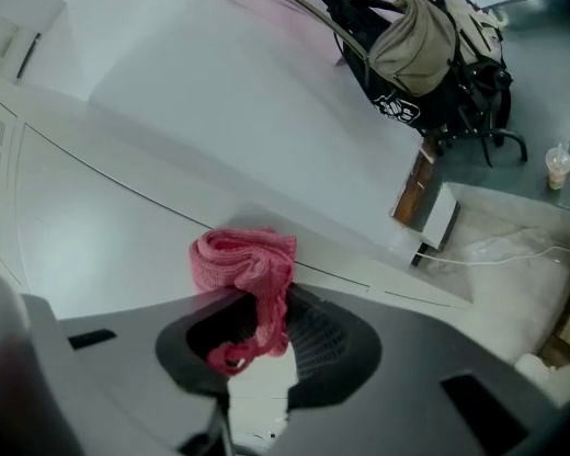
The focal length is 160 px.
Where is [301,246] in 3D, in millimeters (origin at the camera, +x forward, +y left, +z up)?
(134, -14, -15)

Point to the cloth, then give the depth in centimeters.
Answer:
[243, 262], 10.7 centimeters

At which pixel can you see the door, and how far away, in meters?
[138,223], 0.095 meters

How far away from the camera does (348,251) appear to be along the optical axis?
0.149m

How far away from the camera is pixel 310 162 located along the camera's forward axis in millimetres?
545

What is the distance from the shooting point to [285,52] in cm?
38.9

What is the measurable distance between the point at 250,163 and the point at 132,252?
1.498ft

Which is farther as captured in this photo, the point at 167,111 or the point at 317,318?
the point at 167,111

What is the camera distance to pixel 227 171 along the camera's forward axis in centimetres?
48.4

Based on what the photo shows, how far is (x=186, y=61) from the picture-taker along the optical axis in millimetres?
320

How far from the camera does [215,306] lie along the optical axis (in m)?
0.079

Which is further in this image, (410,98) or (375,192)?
(375,192)

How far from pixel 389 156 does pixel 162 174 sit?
0.816 meters

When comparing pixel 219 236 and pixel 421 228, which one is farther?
pixel 421 228

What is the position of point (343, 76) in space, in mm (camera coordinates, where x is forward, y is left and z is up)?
(467, -244, 575)

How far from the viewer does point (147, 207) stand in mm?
93

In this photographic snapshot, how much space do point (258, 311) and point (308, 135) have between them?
22.02 inches

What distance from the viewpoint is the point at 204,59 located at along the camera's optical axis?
33.4 cm

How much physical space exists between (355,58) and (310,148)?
0.312 metres
